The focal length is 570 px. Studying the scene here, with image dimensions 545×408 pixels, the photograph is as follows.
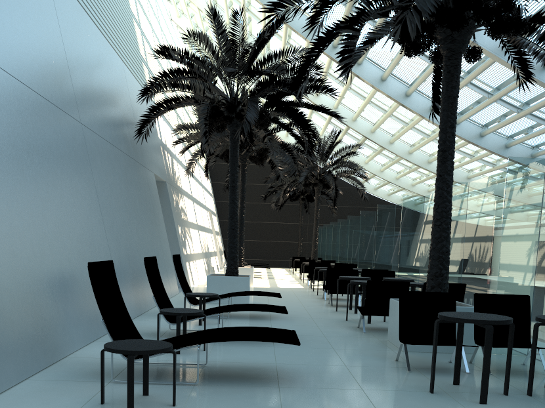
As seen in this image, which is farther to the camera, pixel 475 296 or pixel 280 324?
pixel 280 324

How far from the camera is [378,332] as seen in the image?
9404 millimetres

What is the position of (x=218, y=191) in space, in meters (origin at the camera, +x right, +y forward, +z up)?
(-3.57, 38.70, 0.78)

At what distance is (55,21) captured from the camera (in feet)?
31.4

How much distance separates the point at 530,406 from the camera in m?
4.95

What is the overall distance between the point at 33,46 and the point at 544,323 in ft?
23.4

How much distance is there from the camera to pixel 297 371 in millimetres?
6090

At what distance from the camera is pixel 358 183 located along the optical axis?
27.5m

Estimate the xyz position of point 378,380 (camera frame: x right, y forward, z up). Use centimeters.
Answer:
(112, 577, -183)

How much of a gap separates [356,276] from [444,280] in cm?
479

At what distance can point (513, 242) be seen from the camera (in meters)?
7.71

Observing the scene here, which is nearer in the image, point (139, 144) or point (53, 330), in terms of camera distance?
point (53, 330)

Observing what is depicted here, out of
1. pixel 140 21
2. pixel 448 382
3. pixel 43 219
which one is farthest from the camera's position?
pixel 140 21

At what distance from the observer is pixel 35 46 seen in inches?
325

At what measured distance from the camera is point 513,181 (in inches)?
306

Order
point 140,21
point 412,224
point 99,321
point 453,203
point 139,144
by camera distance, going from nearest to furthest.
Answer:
point 99,321
point 453,203
point 412,224
point 139,144
point 140,21

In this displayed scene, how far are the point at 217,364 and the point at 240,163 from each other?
1388 centimetres

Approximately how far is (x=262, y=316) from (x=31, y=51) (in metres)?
5.87

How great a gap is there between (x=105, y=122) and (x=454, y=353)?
307 inches

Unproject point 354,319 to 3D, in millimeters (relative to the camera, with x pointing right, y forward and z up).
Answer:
(1622, 11137, -2250)

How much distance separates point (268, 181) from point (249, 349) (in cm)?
2102

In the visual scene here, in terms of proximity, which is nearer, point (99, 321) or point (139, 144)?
point (99, 321)

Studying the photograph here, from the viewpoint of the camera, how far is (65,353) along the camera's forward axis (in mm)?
6461
